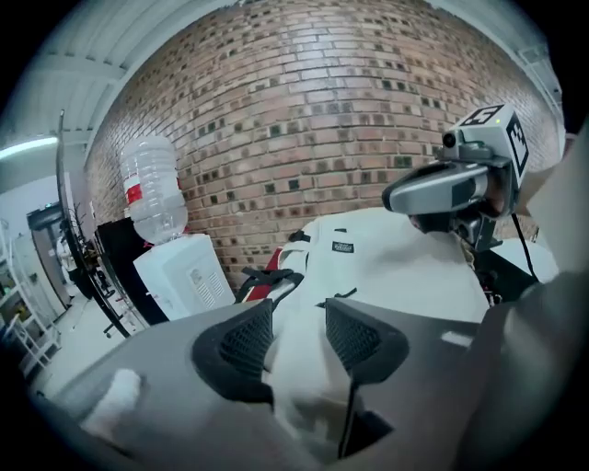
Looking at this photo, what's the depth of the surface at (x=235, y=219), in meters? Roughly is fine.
0.68 meters
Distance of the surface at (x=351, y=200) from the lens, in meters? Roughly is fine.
0.58 meters
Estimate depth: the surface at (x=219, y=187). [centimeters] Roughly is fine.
63 centimeters
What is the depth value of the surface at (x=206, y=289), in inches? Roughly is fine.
22 inches
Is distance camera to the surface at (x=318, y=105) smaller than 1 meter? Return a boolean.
True
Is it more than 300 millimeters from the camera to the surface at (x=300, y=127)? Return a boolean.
True
